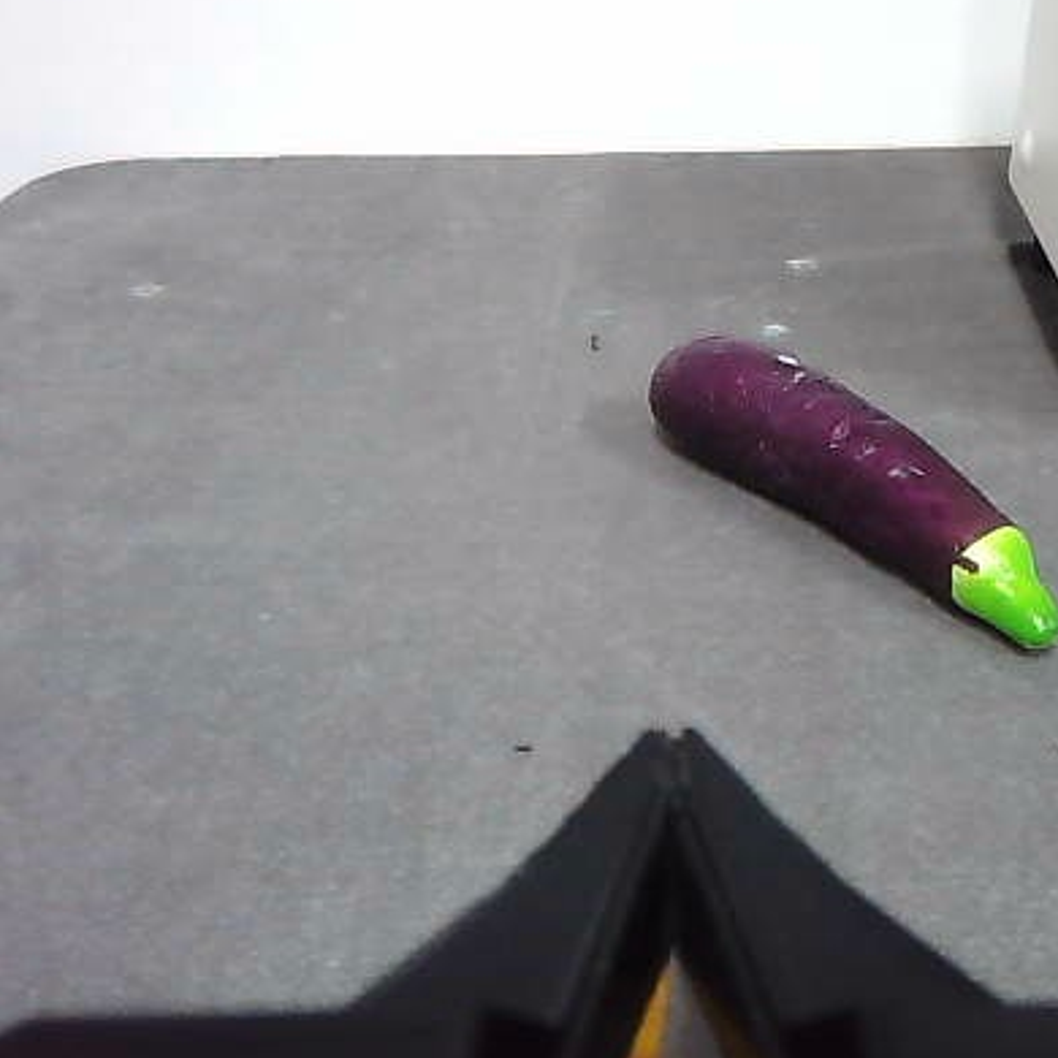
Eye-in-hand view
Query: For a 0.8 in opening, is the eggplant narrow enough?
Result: no
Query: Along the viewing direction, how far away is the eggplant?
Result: 14.1 in
